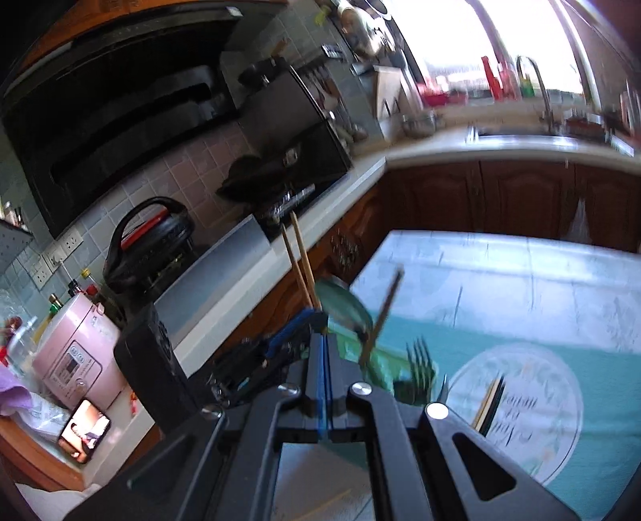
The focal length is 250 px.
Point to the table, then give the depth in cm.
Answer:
(501,281), 30.5 cm

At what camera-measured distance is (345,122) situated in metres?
0.875

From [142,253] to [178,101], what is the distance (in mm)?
712

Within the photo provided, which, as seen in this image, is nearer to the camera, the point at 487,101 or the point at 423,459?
the point at 423,459

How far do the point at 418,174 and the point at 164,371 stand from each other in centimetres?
83.6

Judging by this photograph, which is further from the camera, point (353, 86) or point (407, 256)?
point (353, 86)

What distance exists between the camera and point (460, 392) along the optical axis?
0.220 meters

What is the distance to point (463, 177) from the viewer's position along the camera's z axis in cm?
63.4

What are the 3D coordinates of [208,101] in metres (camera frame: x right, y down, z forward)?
(-0.468, -0.725, 0.752)

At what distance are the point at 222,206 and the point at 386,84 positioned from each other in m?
0.822

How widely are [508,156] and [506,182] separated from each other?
0.286ft

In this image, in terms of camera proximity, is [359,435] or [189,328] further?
[189,328]

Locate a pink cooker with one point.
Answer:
(76, 357)

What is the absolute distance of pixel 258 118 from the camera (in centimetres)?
82.6

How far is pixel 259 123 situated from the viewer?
841 millimetres

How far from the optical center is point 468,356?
249 mm

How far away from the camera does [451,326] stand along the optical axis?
294 mm

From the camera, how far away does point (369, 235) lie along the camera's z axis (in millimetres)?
742

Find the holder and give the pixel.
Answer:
(377, 361)

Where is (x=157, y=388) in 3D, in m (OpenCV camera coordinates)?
(-0.106, 0.073, 0.120)
